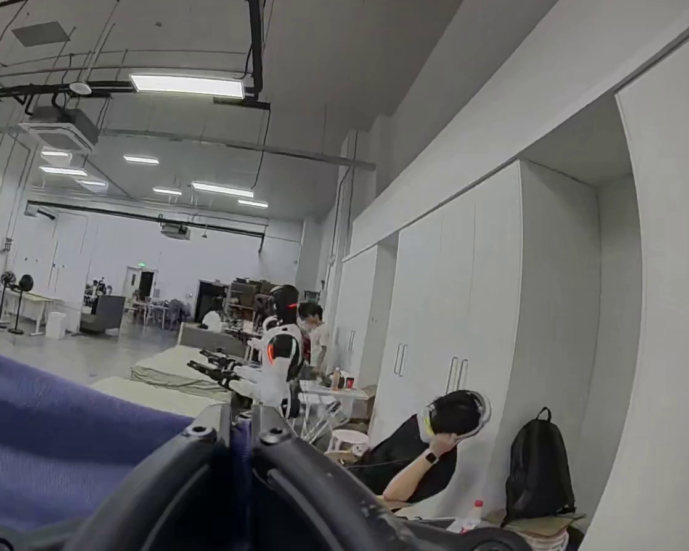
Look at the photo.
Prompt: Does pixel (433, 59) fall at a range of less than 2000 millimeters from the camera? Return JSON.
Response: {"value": false}

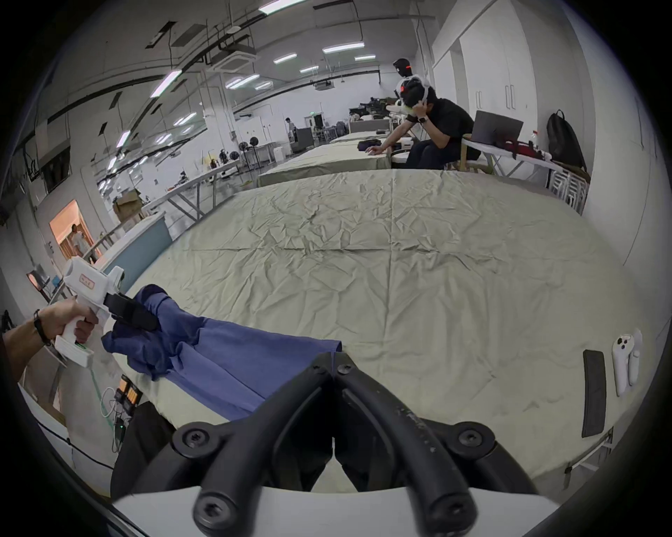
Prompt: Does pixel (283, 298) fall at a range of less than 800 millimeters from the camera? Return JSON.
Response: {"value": true}

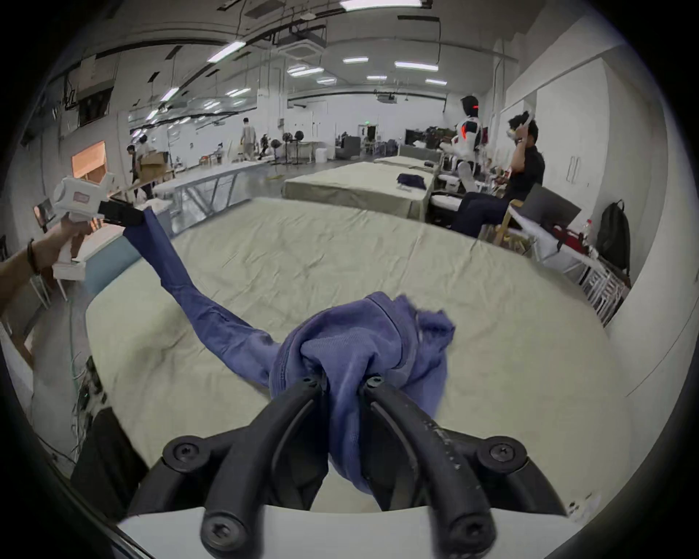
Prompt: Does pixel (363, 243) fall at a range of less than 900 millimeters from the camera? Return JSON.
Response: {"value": true}

